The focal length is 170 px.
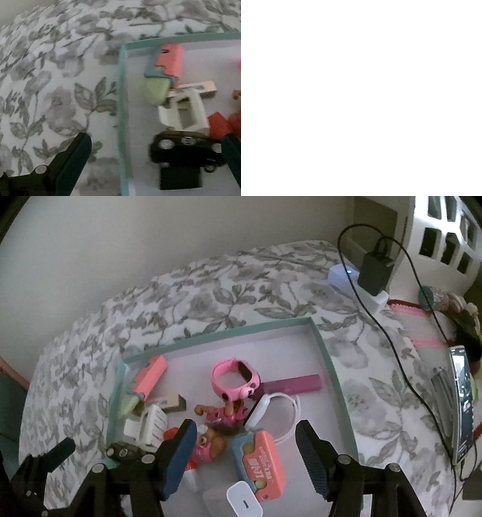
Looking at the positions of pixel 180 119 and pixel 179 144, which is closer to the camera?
pixel 179 144

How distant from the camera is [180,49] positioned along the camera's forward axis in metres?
0.211

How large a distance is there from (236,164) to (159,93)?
4.27 inches

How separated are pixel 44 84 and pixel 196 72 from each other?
0.253 m

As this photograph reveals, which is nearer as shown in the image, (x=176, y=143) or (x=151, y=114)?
(x=176, y=143)

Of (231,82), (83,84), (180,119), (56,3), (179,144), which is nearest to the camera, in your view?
(179,144)

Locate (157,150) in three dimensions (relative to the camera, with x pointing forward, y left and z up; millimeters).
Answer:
(130, -29, -43)

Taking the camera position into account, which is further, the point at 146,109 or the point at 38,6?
the point at 38,6

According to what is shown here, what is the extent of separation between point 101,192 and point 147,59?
0.192 meters

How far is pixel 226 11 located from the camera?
0.251m

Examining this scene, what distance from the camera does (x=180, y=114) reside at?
0.168m

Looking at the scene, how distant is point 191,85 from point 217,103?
0.044 meters

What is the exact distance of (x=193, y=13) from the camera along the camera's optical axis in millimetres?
261

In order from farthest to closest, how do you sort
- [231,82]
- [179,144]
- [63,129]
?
[63,129] → [231,82] → [179,144]

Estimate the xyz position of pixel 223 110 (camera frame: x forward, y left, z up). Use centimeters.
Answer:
(18.0, -12.7, -1.8)

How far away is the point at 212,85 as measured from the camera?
6.95 inches

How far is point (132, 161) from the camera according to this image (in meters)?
0.187

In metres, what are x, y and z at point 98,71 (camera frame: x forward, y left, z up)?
(0.259, 0.034, 0.040)

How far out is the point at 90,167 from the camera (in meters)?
0.199

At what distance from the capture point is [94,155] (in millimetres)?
205

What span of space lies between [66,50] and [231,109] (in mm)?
282

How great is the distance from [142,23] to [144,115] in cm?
17.3

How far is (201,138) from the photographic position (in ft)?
0.416
